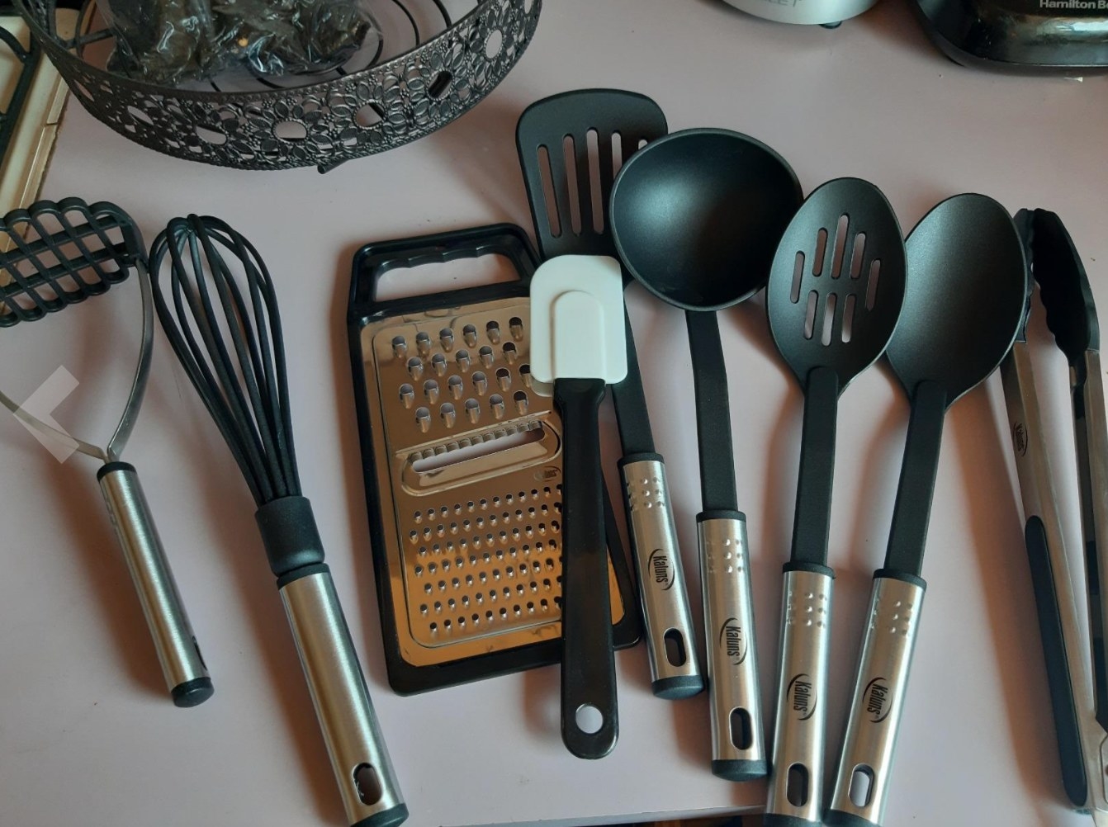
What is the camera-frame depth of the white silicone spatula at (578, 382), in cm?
47.6
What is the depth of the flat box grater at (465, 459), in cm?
48.3
